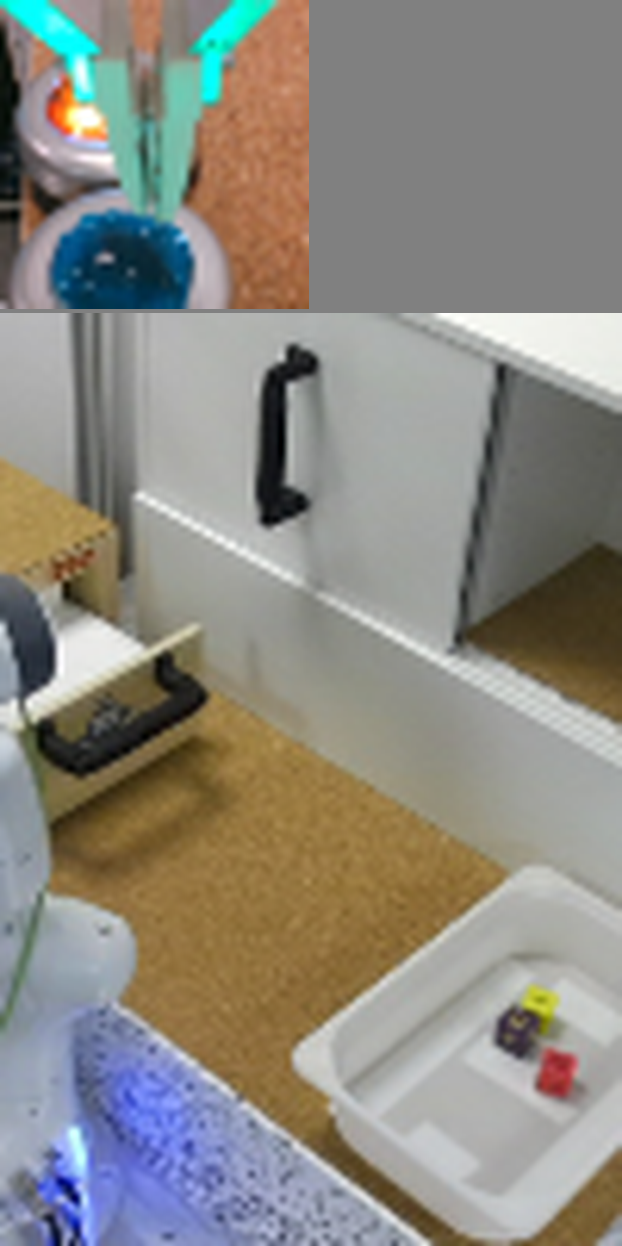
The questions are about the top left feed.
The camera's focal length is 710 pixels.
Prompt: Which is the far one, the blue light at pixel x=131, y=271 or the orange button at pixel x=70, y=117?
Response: orange button

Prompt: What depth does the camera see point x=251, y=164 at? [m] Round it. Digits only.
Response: 0.29

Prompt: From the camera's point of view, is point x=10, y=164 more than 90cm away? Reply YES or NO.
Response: YES.

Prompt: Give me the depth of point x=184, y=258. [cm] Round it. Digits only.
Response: 21

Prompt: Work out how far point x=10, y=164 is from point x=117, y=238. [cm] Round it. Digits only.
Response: 171

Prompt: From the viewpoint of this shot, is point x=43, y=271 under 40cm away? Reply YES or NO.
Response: YES.

